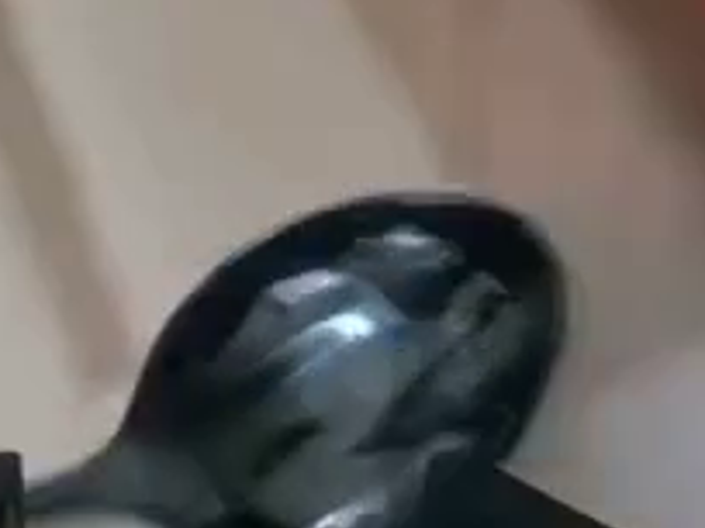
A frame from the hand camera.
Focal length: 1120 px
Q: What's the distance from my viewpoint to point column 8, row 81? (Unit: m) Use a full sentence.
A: The distance from the camera to point column 8, row 81 is 0.16 m.
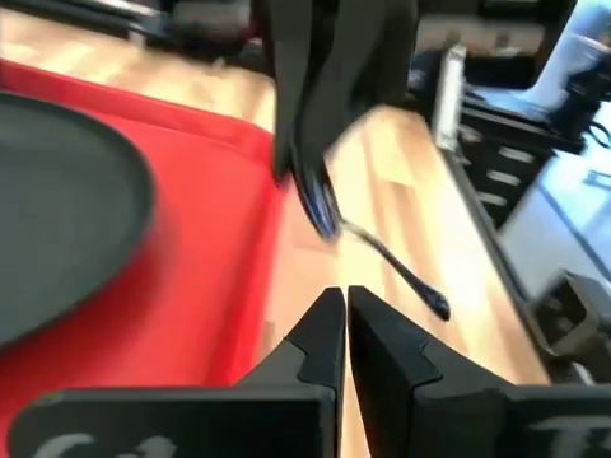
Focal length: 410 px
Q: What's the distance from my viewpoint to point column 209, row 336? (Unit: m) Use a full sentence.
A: The distance from the camera to point column 209, row 336 is 0.23 m.
